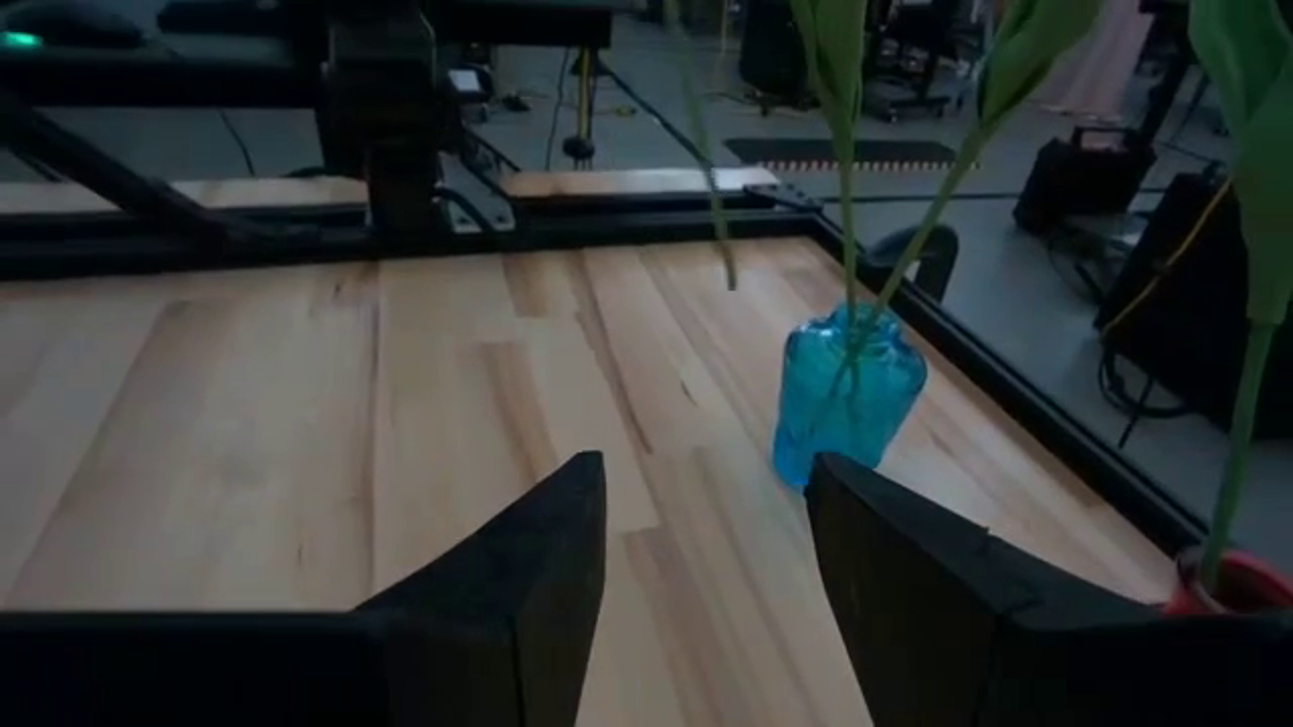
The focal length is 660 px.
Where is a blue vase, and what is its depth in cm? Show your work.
Position in the image: (845, 423)
Edges: (779, 393), (912, 407)
Apparent size = √((912 - 779)² + (407 - 393)²) = 134 px
Actual size ≈ 6.5 cm
Depth = focal length · actual size / apparent size = 660 · 6.5 / 134 = 32.0 cm
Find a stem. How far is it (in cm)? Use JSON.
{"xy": [1263, 330], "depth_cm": 16.7}
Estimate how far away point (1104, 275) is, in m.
2.42
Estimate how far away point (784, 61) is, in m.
4.16
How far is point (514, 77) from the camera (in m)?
3.48
